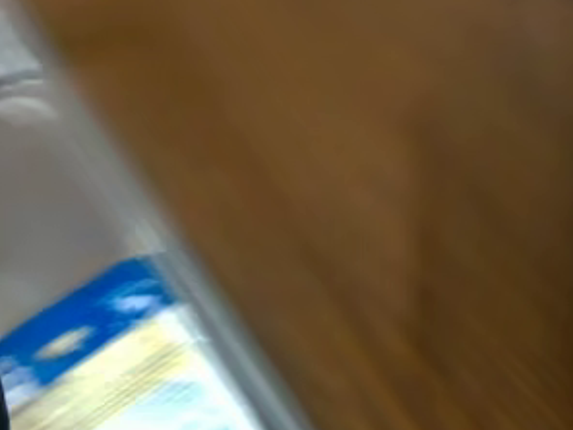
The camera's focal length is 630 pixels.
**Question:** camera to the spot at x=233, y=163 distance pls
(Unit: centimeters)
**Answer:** 33.7cm

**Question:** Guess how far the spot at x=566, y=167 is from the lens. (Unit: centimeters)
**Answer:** 35.5cm

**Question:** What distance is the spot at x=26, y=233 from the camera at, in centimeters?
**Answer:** 32.0cm

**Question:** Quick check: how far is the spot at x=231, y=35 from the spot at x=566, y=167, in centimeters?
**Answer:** 20.6cm

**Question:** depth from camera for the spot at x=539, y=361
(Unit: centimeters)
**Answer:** 33.4cm

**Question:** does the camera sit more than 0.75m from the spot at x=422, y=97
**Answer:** nope

